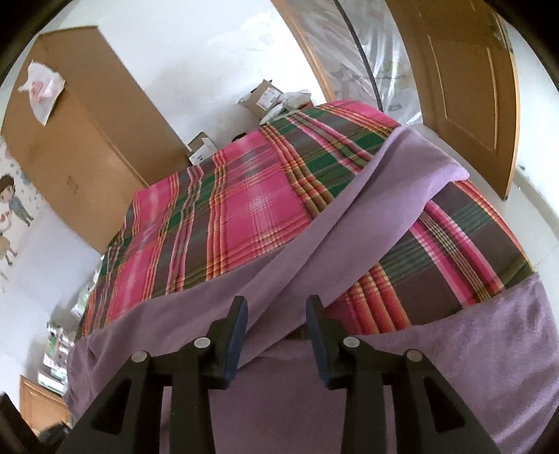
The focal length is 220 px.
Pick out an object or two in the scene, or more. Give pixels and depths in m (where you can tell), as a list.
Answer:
- plaid bed [227, 217]: 0.278 m
- purple cloth [349, 217]: 0.168 m
- brown wardrobe [87, 139]
- open wooden door [464, 87]

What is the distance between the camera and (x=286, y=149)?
1.079 ft

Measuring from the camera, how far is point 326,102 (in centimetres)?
106.7

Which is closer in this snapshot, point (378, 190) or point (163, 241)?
point (378, 190)

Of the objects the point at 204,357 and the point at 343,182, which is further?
the point at 343,182

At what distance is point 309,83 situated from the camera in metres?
0.98

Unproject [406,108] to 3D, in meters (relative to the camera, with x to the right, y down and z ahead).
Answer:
(1.061, -1.122, 1.248)

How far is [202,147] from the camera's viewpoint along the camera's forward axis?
1.16 m

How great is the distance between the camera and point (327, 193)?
0.706 feet

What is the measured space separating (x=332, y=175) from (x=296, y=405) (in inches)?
8.81

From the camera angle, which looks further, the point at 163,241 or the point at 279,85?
the point at 279,85

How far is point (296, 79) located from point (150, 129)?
0.89 meters

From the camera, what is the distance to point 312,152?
0.29m

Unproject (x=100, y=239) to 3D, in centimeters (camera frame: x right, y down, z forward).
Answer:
(-115.9, -4.2, 105.2)

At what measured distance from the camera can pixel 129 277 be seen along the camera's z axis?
335mm

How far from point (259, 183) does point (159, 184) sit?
1.188 feet

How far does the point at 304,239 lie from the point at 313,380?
0.10m

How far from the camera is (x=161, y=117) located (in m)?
1.04
